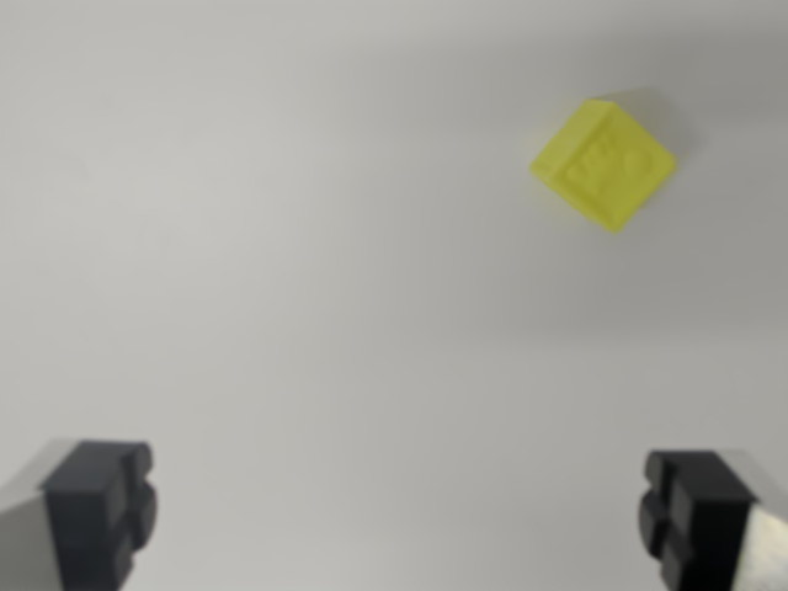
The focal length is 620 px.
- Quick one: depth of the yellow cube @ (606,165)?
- 35.4 cm, roughly.
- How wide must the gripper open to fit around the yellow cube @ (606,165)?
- About 6.7 cm.
